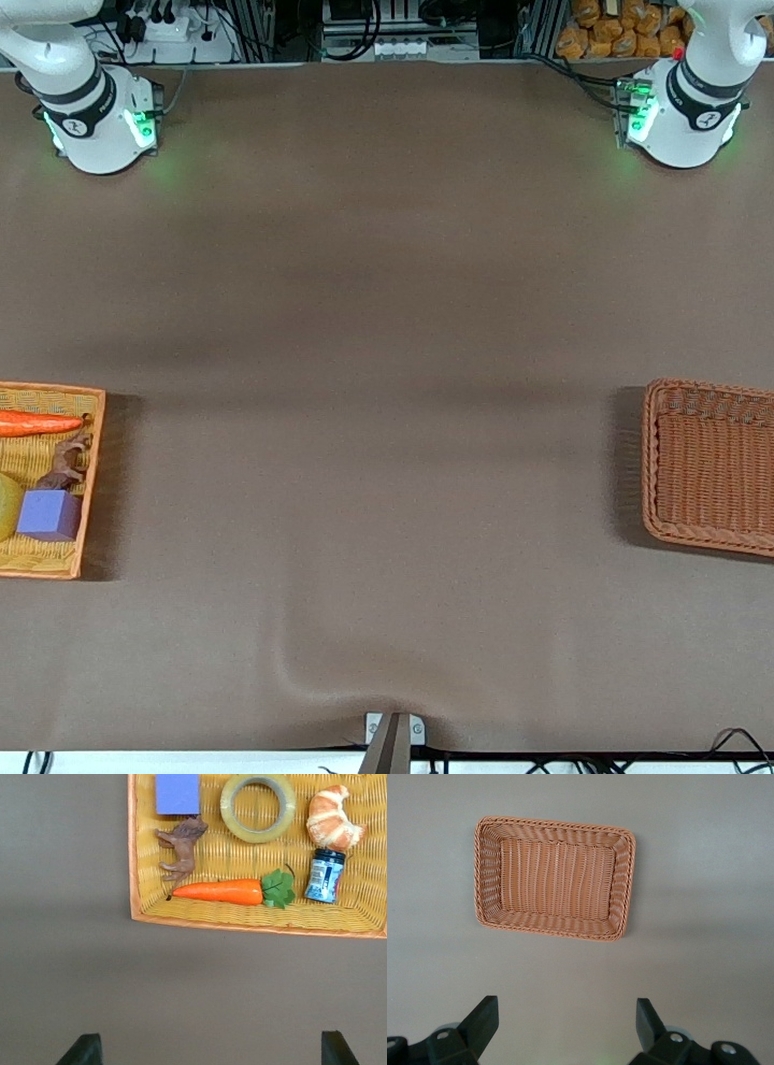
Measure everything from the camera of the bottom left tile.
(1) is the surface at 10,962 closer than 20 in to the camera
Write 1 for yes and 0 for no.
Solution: 0
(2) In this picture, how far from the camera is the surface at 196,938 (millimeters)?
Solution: Roughly 629 mm from the viewpoint.
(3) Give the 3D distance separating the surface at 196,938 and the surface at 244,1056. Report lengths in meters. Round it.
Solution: Close to 0.22 m.
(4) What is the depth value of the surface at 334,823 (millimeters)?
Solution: The camera is 525 mm from the surface at 334,823.
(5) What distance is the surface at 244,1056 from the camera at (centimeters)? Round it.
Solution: I'd estimate 66 cm.
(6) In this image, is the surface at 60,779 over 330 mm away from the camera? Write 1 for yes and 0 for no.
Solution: 1
